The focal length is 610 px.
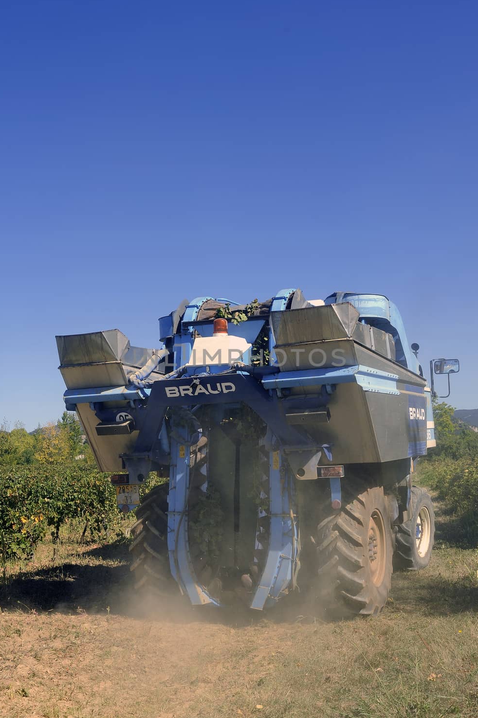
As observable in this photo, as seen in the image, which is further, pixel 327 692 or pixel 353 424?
pixel 353 424

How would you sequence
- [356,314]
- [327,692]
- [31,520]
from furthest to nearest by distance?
[31,520] > [356,314] > [327,692]

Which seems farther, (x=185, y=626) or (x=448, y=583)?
(x=448, y=583)

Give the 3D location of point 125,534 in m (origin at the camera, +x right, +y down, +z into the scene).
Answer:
(-2.26, 3.51, 12.13)

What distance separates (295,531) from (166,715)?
2.19m

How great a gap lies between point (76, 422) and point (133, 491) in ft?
169

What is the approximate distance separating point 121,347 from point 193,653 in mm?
3113

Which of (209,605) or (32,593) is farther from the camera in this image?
(32,593)

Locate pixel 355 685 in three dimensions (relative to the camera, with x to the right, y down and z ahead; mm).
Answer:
(850, 2381, 4467)

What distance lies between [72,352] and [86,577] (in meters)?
3.54

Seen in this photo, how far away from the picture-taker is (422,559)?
8.96 metres

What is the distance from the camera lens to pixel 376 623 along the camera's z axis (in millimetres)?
5991

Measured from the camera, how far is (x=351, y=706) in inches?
162

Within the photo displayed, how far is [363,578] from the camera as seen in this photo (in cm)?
612

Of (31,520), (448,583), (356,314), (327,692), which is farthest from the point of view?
(31,520)

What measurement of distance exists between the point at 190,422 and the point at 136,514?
1299 millimetres

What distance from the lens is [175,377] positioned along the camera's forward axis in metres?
6.66

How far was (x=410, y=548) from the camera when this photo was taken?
838 centimetres

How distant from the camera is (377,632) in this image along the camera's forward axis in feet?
18.6

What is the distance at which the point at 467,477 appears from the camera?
14.4 meters

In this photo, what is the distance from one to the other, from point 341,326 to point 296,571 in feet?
8.13

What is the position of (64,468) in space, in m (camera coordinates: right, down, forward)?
(-4.45, 2.78, 15.44)

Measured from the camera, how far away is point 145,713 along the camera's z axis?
4324 mm
